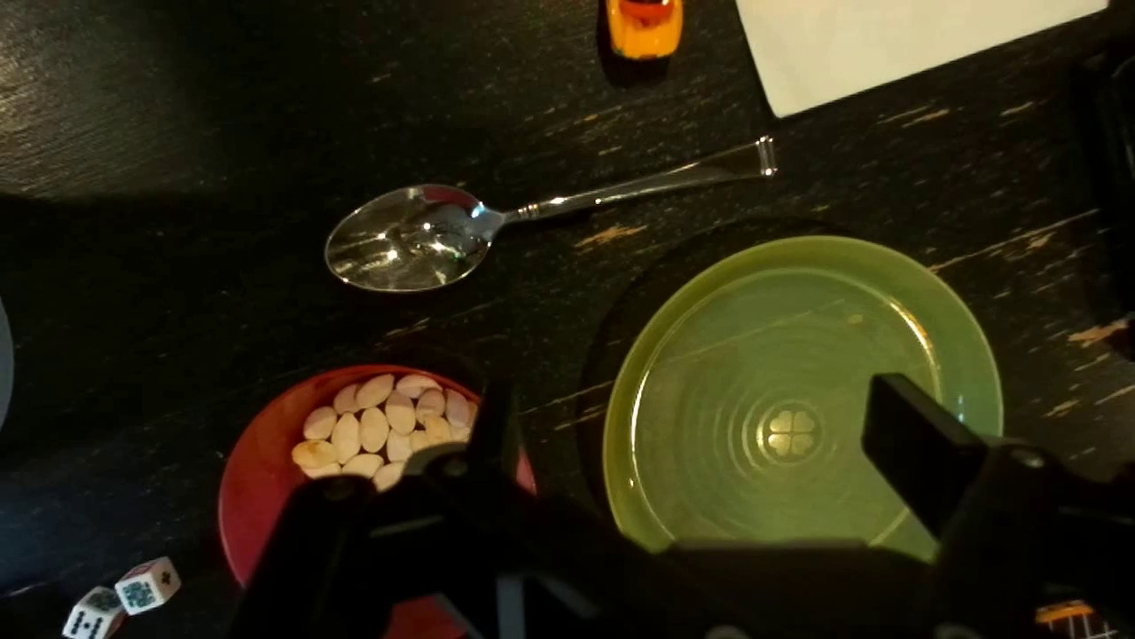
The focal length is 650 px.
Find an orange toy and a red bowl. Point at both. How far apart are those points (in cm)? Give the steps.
Orange toy: pixel (644, 30), depth ~ 25.6 cm
Red bowl: pixel (256, 497), depth ~ 26.2 cm
Offset in the image plane ~ 24.2 cm
Depth offset = 26.2 - 25.6 = 0.6 cm
Distance = sqrt(offset in the image plane**2 + depth offset**2) = sqrt(24.2**2 + 0.6**2) = 24.2 cm
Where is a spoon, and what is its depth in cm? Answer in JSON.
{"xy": [409, 239], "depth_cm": 25.8}
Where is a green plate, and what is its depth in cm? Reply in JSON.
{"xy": [626, 427], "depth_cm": 29.7}
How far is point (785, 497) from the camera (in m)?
0.317
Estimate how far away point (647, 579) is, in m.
0.080
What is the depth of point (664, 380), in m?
0.298
